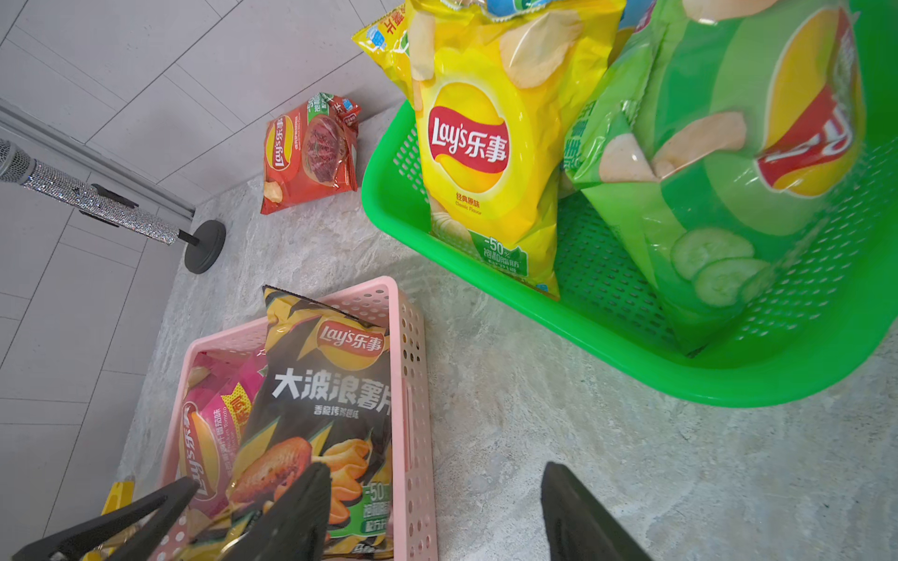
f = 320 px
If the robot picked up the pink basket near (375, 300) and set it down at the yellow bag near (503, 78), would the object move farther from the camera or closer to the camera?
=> Closer.
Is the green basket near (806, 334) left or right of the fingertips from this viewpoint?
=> Right.
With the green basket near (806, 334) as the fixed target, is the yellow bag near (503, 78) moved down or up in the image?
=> Down.
